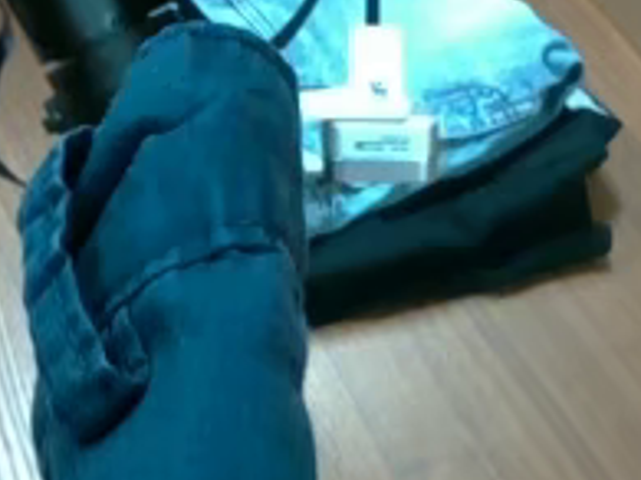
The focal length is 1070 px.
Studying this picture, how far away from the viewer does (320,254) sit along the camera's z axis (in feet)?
2.053

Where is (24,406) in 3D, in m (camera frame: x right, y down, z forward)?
(-0.165, 0.092, 0.586)

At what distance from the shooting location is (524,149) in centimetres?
66.0

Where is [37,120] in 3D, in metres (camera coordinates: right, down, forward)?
(-0.192, -0.081, 0.716)

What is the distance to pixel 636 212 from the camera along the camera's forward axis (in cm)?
71.7

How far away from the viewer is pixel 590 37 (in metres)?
0.820

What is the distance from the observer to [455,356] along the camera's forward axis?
0.634 metres

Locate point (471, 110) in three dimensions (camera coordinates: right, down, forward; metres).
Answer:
(0.090, -0.078, 0.650)

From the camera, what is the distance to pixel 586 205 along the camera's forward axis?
682 millimetres

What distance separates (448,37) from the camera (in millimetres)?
690

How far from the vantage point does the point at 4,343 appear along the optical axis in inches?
23.99

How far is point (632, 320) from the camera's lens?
0.664 metres
